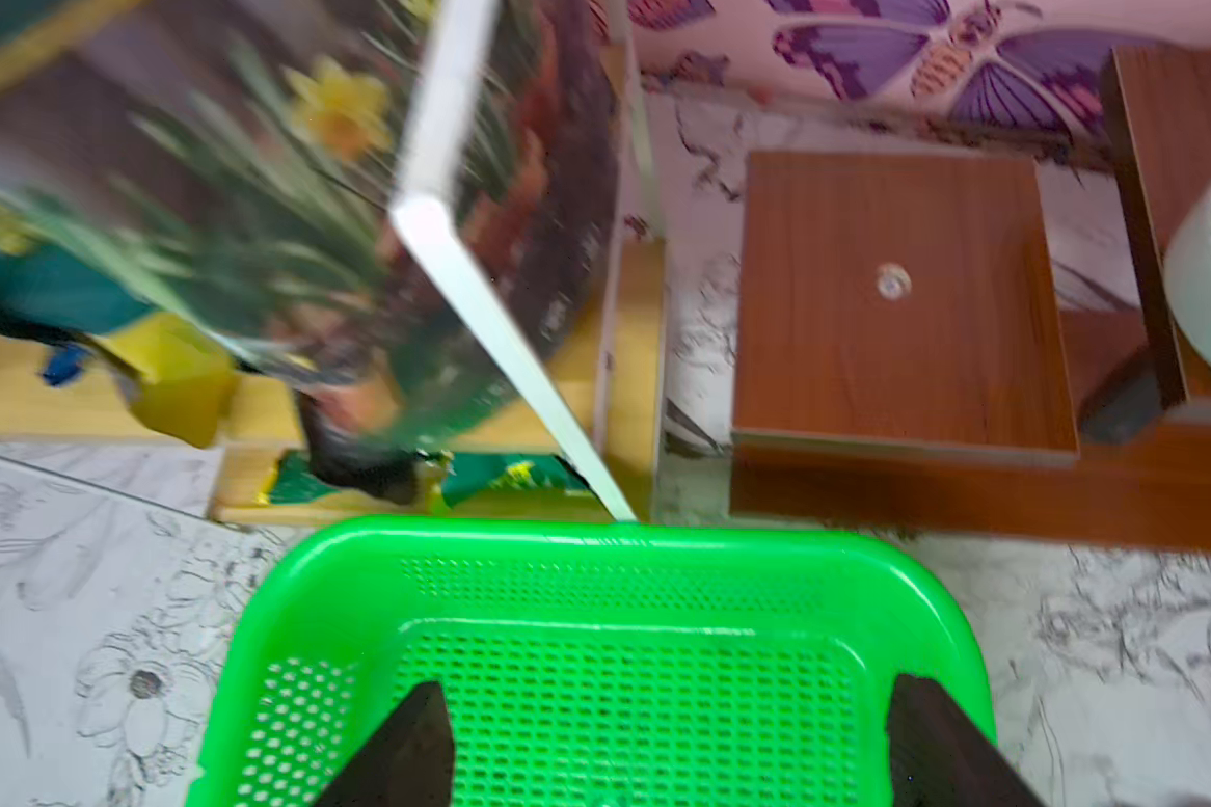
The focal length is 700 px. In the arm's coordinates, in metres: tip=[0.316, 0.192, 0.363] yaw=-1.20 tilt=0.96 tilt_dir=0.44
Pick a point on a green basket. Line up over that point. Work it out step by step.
Green basket: at (666, 675)
Going straight down, the gripper lands at: (731, 725)
Error right in the image: about -0.039 m
Error up in the image: about 0.025 m
Image right, in the arm's axes = (cos(yaw), sin(yaw)) = (cos(-1.20), sin(-1.20)) = (0.362, -0.932)
Image up, in the arm's axes = (-sin(yaw), cos(yaw)) = (0.932, 0.362)
Move = error right * image right + error up * image up = -0.039 * (0.362, -0.932) + 0.025 * (0.932, 0.362) = (0.009, 0.045) m
Goal = tip + move = (0.316, 0.192) + (0.009, 0.045) = (0.325, 0.237) m
Distance to move = sqrt(0.009^2 + 0.045^2) = 0.046 m
Lined up already (within 0.02 m)? 0.046 >= 0.02, so no
